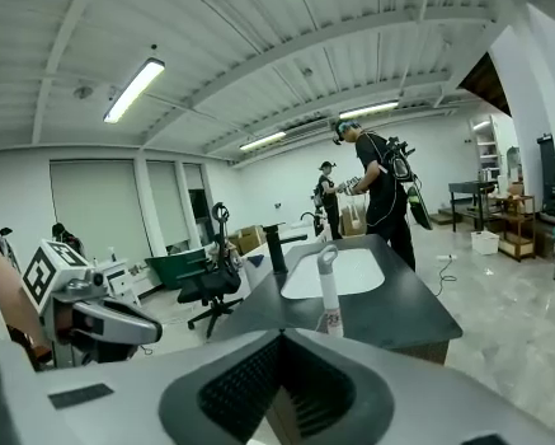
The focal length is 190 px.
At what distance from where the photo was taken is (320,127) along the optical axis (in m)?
4.163

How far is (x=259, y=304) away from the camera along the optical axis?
0.486 metres

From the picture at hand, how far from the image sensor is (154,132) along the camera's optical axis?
9.478 feet

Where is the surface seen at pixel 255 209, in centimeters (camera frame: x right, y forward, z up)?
(-63.9, 565.4, 39.3)

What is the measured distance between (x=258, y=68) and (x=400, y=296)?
8.660ft

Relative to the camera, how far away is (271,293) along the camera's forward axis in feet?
1.785

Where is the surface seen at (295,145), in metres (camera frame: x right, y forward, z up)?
(0.438, 4.691, 1.947)

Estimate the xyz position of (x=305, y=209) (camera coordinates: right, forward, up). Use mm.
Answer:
(748, 5122, 359)

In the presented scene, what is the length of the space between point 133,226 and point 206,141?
2.422 meters

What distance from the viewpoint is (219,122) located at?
135.40 inches

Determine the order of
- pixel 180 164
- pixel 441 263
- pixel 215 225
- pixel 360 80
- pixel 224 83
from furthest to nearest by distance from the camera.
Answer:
pixel 215 225, pixel 180 164, pixel 360 80, pixel 224 83, pixel 441 263

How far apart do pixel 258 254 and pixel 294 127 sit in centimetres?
350.1

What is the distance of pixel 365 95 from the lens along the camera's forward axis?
9.666 feet

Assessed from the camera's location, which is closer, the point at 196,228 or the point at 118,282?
the point at 118,282

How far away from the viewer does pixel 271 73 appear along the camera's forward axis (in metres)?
2.361

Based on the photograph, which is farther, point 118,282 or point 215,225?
point 215,225

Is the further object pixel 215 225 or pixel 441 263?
pixel 215 225

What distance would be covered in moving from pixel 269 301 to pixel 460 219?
431.1 cm

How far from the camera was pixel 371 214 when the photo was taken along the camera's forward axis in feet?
4.937

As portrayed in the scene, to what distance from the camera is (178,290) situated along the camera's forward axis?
117.79 inches

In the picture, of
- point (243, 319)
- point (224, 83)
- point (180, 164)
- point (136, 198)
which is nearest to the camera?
point (243, 319)

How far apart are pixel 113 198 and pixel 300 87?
12.157 ft

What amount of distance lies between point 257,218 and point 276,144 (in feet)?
7.076
